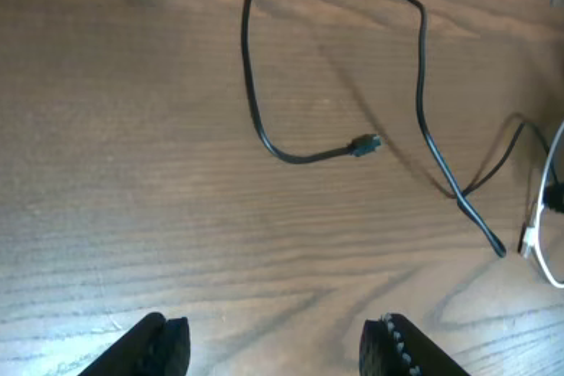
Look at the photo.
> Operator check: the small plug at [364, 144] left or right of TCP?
I'm going with right.
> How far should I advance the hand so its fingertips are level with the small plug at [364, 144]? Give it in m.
Estimated 0.235 m.
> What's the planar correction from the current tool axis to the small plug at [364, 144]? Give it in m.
Move 0.062 m right and 0.054 m down.
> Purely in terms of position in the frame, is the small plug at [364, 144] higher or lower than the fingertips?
In the frame, the small plug at [364, 144] appears higher than the fingertips.
